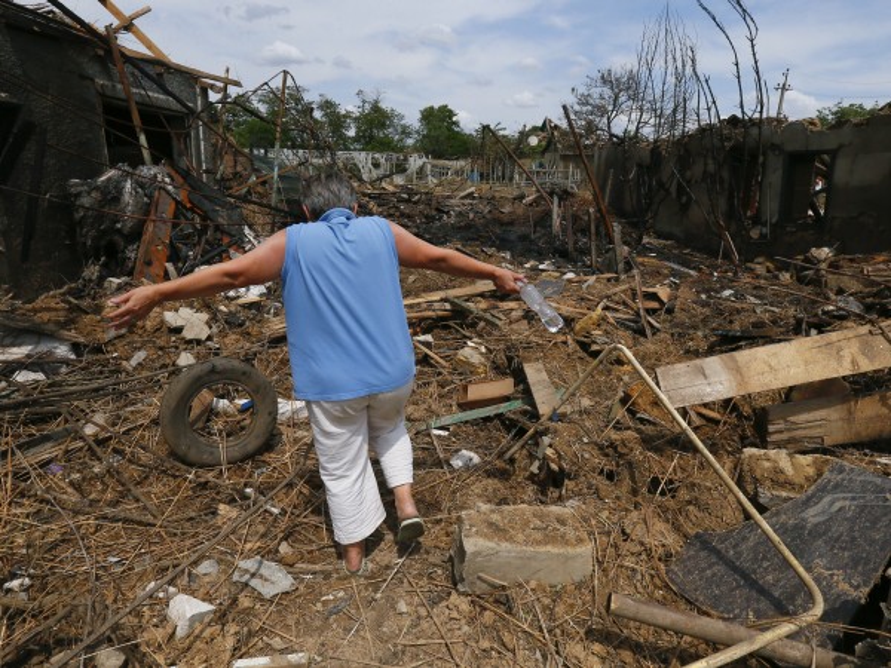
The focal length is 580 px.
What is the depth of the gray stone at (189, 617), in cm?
242.0
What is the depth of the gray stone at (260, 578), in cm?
268.2
